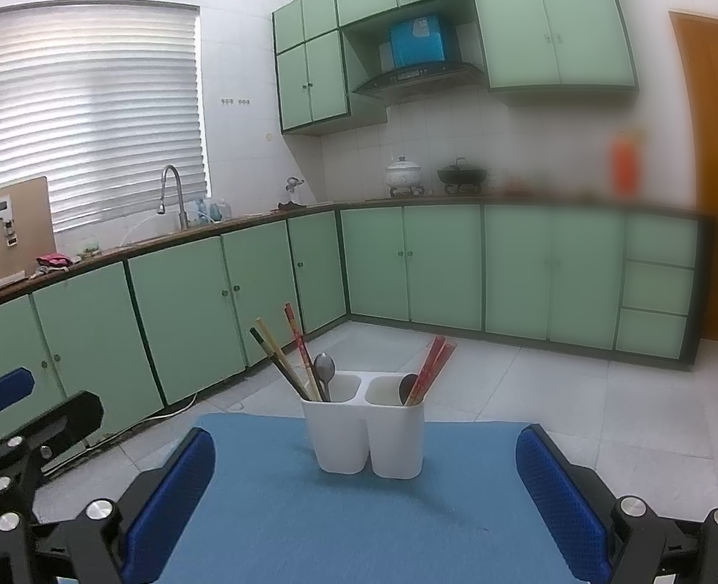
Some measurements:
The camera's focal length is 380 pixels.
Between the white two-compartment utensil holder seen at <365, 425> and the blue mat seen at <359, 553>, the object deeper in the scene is the white two-compartment utensil holder.
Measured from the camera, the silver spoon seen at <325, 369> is 487 mm away.
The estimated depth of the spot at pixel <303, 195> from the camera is 2799 mm.
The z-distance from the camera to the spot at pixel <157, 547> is 70 mm.
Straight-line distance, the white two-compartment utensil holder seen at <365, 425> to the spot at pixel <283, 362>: 122 mm.
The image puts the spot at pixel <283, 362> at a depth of 427 mm.
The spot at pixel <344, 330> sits 2403 mm from the camera.
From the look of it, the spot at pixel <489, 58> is 1605 mm from the camera.
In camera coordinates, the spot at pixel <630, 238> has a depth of 1383 mm.
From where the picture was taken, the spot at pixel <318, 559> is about 331 mm away.
